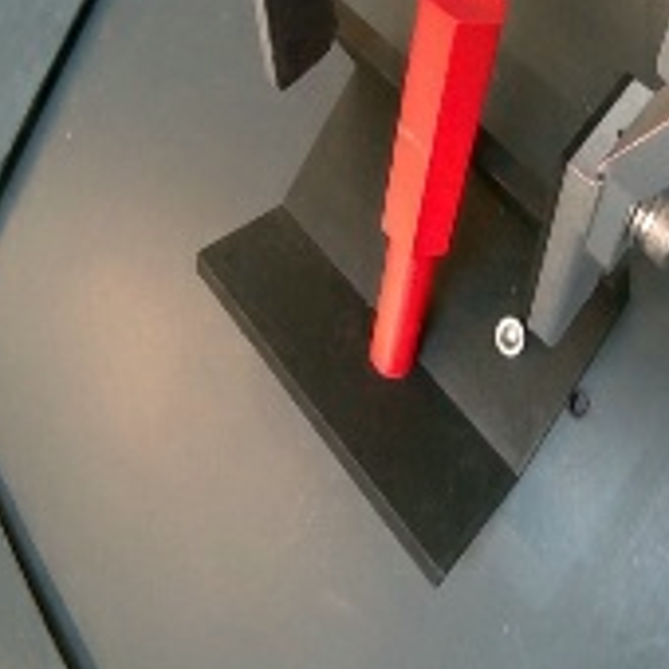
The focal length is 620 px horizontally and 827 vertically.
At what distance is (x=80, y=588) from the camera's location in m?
0.29

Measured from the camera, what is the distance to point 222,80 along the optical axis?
0.896 ft

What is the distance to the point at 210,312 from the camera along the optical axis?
0.27m

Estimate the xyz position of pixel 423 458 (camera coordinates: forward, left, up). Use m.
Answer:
(0.195, -0.028, -0.029)

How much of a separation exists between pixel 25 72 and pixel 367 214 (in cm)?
19.7

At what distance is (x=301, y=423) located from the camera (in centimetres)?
24.3

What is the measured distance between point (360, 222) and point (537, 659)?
0.13 m

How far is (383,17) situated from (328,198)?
6.0 centimetres

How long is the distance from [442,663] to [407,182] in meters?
0.13

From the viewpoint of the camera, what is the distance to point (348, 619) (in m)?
0.23

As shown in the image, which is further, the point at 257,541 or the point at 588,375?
the point at 257,541

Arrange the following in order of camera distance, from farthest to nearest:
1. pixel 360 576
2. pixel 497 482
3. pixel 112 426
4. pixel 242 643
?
pixel 112 426 → pixel 242 643 → pixel 360 576 → pixel 497 482

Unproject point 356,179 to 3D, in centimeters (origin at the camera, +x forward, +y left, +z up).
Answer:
(23.2, -0.9, 4.4)

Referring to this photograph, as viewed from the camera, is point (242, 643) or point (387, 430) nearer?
point (387, 430)

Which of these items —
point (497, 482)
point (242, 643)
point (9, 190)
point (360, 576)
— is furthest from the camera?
point (9, 190)

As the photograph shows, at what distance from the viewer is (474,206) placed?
210 millimetres

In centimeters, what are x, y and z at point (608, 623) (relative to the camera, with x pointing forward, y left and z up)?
(18.9, -8.6, -6.8)

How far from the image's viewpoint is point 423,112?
0.493ft

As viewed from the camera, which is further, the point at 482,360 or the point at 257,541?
the point at 257,541

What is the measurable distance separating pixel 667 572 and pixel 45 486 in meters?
0.27

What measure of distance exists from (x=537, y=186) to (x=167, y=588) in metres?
0.20

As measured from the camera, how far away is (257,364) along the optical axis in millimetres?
254

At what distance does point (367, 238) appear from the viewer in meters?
0.23
